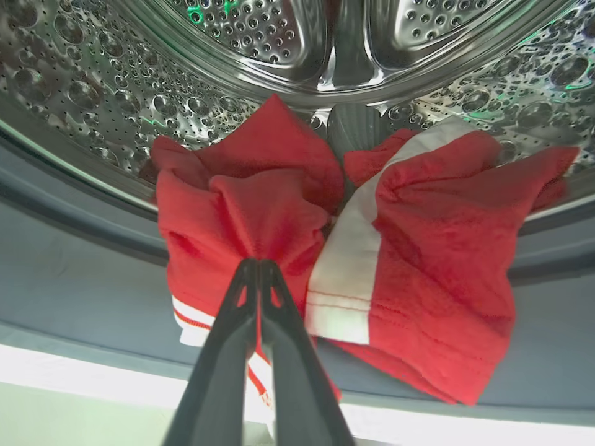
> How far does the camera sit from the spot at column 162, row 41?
346 mm
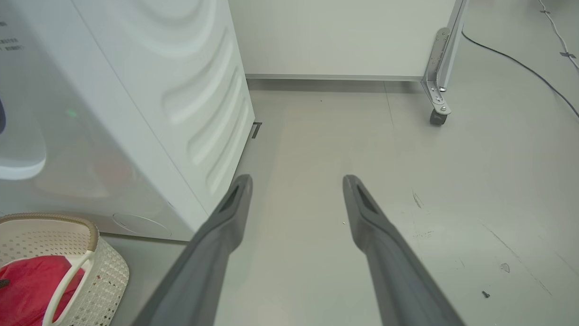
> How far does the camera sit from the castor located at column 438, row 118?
747 mm
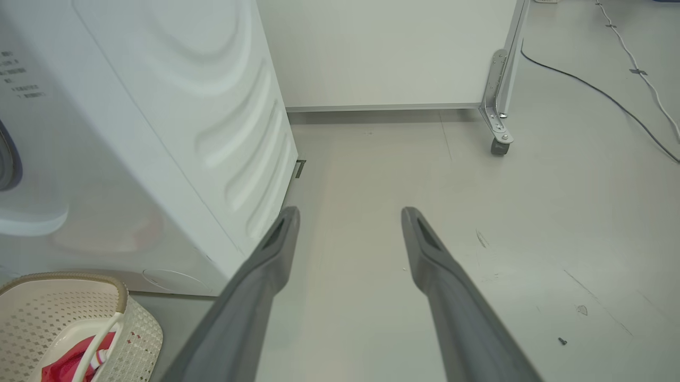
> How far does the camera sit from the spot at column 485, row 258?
564 mm
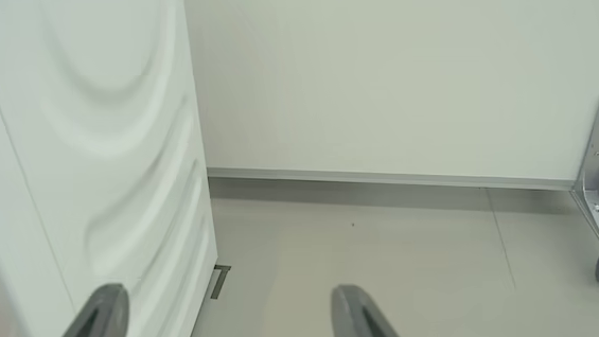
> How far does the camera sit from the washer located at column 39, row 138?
349 mm
